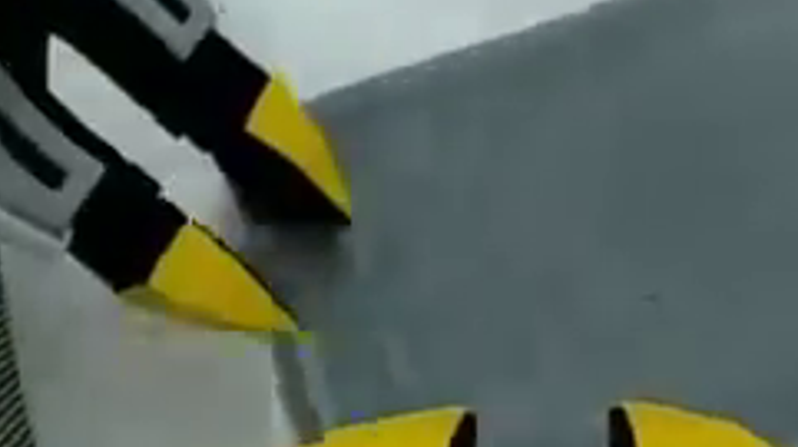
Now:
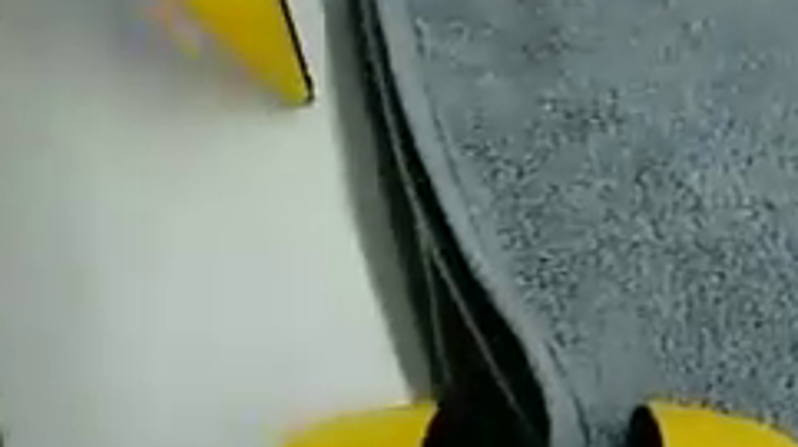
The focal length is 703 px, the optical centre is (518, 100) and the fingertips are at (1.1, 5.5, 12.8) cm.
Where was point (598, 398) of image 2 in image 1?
out of view
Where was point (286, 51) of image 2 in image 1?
[265, 305]
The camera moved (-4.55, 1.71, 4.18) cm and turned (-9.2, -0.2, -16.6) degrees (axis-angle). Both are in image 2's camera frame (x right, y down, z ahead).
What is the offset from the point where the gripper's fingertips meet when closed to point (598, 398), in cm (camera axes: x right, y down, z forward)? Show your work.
In image 1: out of view, so can't triangulate
Depth by eye ≈ 11.6 cm
Right of the camera ≈ 1.4 cm
Down from the camera ≈ 5.3 cm
Offset = (right, down, depth) - fingertips = (1.4, 5.3, 11.6) - (1.1, 5.5, 12.8) = (0.3, -0.2, -1.2) cm
Between the fingers? yes
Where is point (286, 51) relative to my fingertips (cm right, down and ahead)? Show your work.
In image 1: (265, 305)
Lens distortion: too large to triangulate
Depth by eye ≈ 15.1 cm
Right of the camera ≈ -5.2 cm
Down from the camera ≈ -1.1 cm
Offset = (right, down, depth) - fingertips = (-5.2, -1.1, 15.1) - (1.1, 5.5, 12.8) = (-6.3, -6.6, 2.3) cm
Between the fingers? no
